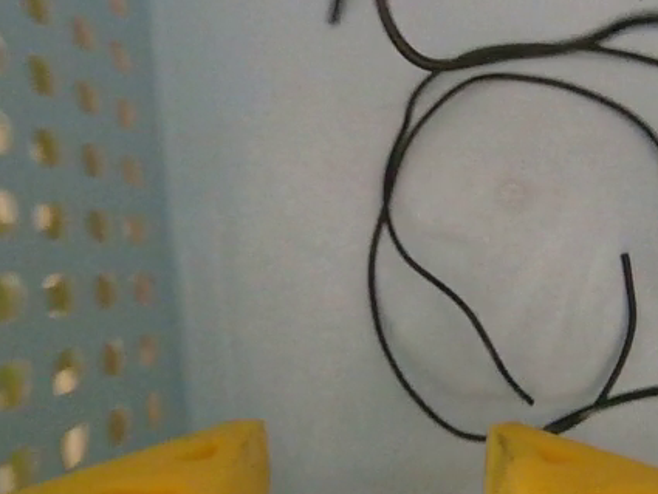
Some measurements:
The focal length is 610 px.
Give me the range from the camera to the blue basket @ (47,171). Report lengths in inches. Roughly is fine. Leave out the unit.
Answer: 5
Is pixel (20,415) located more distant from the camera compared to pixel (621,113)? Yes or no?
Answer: No.
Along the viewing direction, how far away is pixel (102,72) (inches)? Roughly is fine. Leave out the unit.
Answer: 6
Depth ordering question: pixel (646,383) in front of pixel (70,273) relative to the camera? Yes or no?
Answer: No.
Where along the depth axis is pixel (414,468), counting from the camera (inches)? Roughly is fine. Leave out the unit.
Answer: 6
